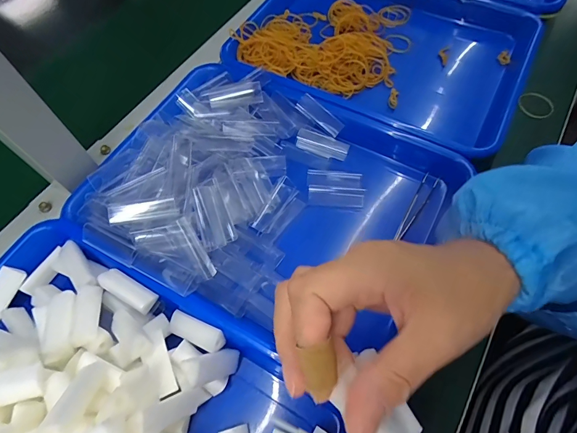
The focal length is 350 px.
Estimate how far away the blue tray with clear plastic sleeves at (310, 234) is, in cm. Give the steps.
Edge pixels: (164, 98), (394, 336)
Real span: about 31.8 cm
Span in pixels = sqrt((394 - 164)^2 + (336 - 98)^2) = 331 px
Distance from the camera = focal length * real span / span in pixels = 350 * 31.8 / 331 = 33.6 cm
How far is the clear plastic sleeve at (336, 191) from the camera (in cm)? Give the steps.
Edge pixels: (308, 187), (365, 191)
Real span: about 5.7 cm
Span in pixels = sqrt((365 - 308)^2 + (191 - 187)^2) = 57 px
Distance from the camera = focal length * real span / span in pixels = 350 * 5.7 / 57 = 35.0 cm
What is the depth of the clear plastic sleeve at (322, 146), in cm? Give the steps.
Edge pixels: (296, 137), (347, 154)
Real span: about 5.6 cm
Span in pixels = sqrt((347 - 296)^2 + (154 - 137)^2) = 54 px
Distance from the camera = focal length * real span / span in pixels = 350 * 5.6 / 54 = 36.3 cm
